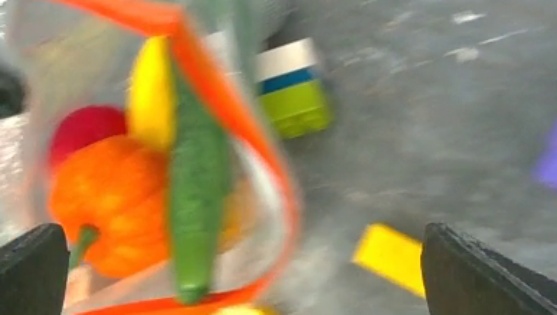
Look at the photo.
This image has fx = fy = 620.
Question: What is the distance between the camera and point (x=416, y=125)? Round it.
Answer: 15 inches

Question: I want the one farther from the camera, point (x=74, y=207) or point (x=302, y=5).
Answer: Point (x=302, y=5)

Question: Depth estimate for point (x=438, y=230), please. Round it.
Answer: 6 inches

Question: Who is nearer to the camera, the orange pumpkin seen at (x=111, y=199) or point (x=353, y=127)?
Answer: The orange pumpkin seen at (x=111, y=199)

Question: Is point (x=197, y=250) at less than 20 inches from the camera?
Answer: Yes

